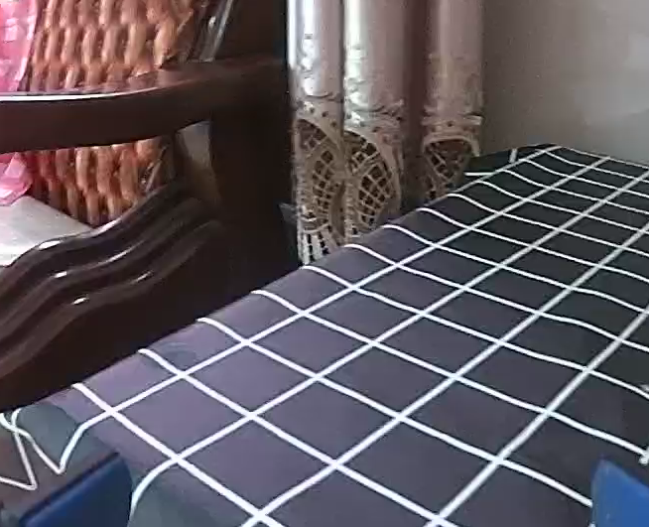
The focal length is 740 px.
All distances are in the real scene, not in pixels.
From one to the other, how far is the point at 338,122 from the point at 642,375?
416 millimetres

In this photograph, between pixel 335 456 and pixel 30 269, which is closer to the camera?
pixel 335 456

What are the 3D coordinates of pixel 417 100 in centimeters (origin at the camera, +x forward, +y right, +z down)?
(66.6, 8.4, -15.0)

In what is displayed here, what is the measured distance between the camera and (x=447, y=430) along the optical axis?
11.01 inches

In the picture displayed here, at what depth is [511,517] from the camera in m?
0.23

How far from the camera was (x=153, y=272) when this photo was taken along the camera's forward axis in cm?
72.0

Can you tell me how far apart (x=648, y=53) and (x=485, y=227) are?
0.28 metres

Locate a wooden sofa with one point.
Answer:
[7, 168]

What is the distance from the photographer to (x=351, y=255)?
43.8cm

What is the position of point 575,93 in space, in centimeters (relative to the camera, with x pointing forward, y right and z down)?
(66.3, 23.6, -16.3)

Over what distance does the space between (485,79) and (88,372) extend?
485 mm

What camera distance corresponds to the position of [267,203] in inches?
31.17

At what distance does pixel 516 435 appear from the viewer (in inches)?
10.79

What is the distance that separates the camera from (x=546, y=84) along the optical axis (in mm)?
680

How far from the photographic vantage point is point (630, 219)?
0.49 meters

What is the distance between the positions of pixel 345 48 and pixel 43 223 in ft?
1.31

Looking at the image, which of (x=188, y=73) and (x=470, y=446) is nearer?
(x=470, y=446)

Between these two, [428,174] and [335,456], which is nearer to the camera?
[335,456]
